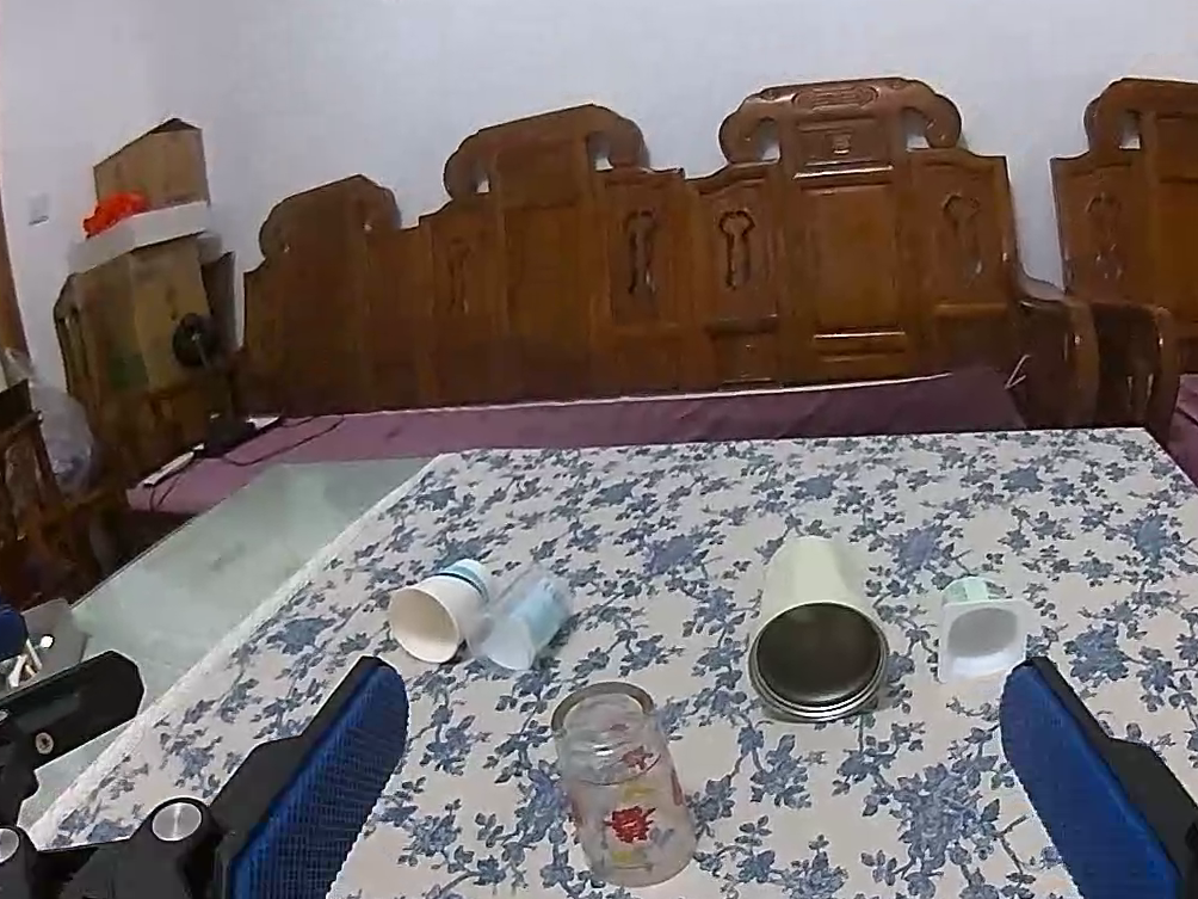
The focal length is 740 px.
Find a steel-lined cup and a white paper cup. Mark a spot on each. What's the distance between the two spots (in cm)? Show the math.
Steel-lined cup: at (816, 657), depth ≈ 48.7 cm
White paper cup: at (439, 614), depth ≈ 56.1 cm
Gap across the image ≈ 29.1 cm
Depth gap = 56.1 - 48.7 = 7.4 cm
Total distance = sqrt(gap across the image^2 + depth gap^2) = sqrt(29.1^2 + 7.4^2) = 30.0 cm
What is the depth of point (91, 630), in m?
0.656
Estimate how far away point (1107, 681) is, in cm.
44.5
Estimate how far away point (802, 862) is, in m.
0.359
